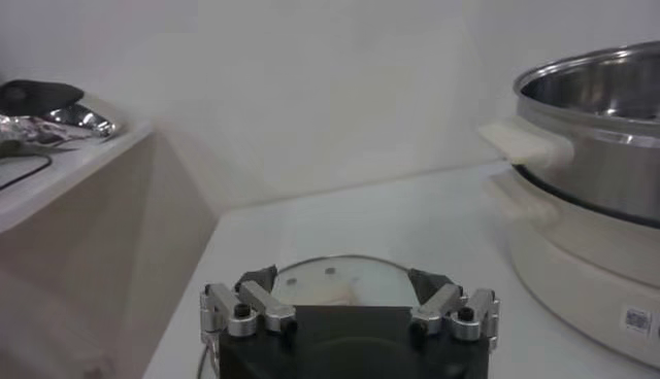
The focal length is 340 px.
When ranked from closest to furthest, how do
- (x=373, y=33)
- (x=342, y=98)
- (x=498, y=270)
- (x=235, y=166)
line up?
1. (x=498, y=270)
2. (x=373, y=33)
3. (x=342, y=98)
4. (x=235, y=166)

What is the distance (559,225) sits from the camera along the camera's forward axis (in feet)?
0.981

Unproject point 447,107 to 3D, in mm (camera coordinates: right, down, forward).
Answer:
(208, -150, 611)

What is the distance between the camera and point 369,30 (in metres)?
0.552

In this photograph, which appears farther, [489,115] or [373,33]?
[489,115]

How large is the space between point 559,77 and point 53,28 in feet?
2.429

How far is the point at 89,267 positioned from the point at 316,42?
71.5cm

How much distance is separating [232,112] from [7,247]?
61.4cm

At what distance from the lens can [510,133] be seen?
29.4 centimetres

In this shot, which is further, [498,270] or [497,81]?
[497,81]

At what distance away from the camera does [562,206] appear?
0.284 metres

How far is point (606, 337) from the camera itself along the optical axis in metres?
0.300

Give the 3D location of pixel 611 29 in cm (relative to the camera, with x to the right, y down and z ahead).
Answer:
(45.6, -26.4, 54.9)

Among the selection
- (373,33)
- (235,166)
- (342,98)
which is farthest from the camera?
(235,166)

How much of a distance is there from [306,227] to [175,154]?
298 millimetres

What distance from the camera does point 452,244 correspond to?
47.2 centimetres

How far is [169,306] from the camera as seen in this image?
2.736 feet

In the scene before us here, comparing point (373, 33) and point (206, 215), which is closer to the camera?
point (373, 33)

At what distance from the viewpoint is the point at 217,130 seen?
2.065 ft

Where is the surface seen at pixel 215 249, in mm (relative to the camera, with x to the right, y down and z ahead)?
(-198, 100, 574)

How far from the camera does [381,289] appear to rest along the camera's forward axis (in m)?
0.419

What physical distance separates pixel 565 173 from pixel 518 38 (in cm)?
39.0

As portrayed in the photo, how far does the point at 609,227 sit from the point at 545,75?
191mm
